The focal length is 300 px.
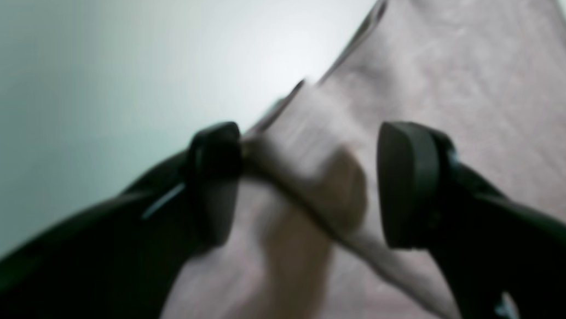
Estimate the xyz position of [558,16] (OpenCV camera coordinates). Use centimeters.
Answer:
(22.8, -11.9, 22.3)

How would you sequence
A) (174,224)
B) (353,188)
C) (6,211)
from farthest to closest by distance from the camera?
(353,188), (6,211), (174,224)

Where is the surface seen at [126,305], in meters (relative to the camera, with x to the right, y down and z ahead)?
(-0.032, 0.031, 0.065)

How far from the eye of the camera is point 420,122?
161 millimetres

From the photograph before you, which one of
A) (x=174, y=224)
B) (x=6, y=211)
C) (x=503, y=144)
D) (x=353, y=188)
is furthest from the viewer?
(x=503, y=144)

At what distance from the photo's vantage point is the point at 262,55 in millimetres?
136

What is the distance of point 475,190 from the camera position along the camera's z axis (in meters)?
0.069

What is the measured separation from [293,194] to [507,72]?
181 mm

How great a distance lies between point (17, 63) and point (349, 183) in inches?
5.19

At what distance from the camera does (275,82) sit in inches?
5.36

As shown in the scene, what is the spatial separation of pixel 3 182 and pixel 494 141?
24.1 cm

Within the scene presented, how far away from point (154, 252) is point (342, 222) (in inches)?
3.40

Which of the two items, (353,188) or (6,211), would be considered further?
(353,188)

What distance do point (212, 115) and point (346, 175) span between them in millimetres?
66

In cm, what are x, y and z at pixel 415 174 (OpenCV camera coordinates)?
(3.5, 0.4, 7.5)

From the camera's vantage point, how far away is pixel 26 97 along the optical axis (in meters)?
0.107

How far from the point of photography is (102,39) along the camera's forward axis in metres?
0.116

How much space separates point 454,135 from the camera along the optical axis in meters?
0.169

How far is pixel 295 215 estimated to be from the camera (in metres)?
0.131

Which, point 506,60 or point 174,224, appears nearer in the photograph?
point 174,224

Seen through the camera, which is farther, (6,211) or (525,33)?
(525,33)

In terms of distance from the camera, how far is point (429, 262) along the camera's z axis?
0.148 metres

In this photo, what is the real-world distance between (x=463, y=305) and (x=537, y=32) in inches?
9.64
